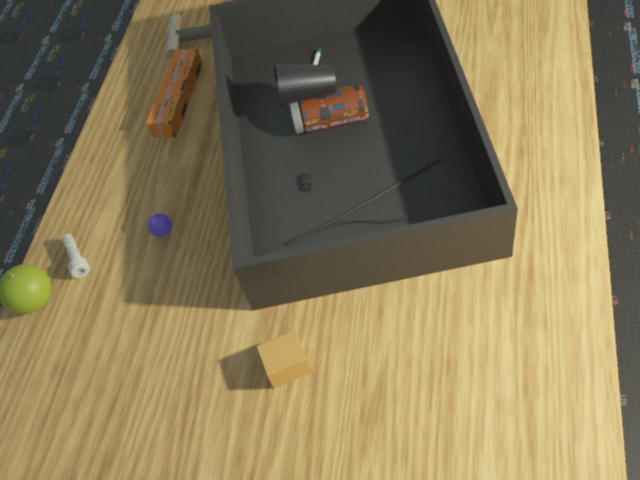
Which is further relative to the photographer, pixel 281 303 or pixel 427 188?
pixel 427 188

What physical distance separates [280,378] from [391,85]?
0.604 m

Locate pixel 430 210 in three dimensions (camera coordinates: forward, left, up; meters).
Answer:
(1.152, -0.176, 0.047)

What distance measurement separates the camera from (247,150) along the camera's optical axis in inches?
50.72

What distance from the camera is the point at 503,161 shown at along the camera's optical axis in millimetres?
1190

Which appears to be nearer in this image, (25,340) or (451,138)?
(25,340)

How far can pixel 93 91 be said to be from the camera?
111.08 inches

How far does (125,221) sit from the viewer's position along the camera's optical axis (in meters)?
1.240

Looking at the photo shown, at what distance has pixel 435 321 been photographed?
104.2cm

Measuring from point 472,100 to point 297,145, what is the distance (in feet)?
1.058

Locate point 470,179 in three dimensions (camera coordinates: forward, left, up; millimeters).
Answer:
(1175, -245, 98)

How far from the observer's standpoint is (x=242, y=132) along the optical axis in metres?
1.316

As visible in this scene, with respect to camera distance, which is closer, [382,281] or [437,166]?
[382,281]

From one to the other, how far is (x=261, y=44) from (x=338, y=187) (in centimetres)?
39.9

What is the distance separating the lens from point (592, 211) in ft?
3.637

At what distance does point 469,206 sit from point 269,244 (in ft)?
1.063

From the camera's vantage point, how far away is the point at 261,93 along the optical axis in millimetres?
1367
